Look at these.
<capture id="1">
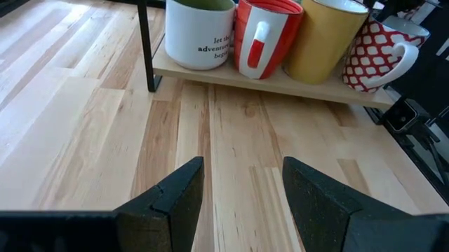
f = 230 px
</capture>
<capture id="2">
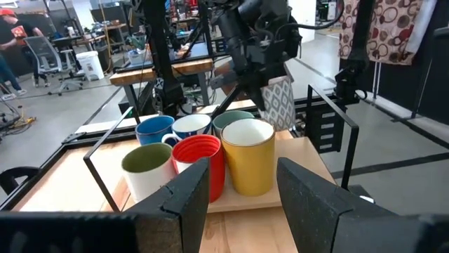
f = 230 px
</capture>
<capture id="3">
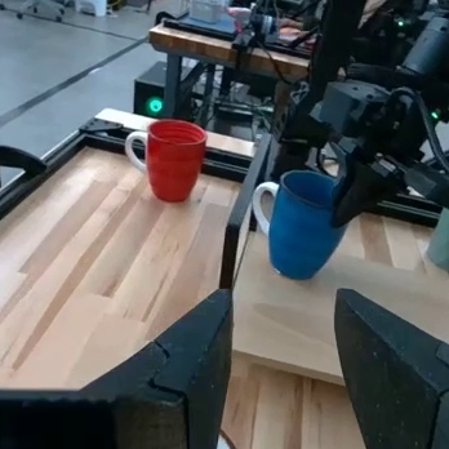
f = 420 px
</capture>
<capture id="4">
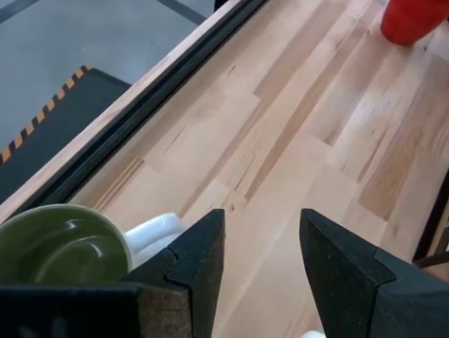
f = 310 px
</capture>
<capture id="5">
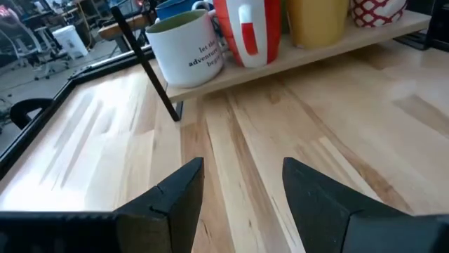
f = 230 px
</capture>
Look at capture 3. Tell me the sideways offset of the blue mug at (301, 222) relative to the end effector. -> Right 4.1 cm
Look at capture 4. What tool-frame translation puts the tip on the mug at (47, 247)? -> Left 16.3 cm, down 8.6 cm and forward 11.0 cm
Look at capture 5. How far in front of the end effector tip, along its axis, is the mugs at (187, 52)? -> About 23.5 cm
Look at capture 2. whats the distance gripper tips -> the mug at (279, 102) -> About 38.2 cm
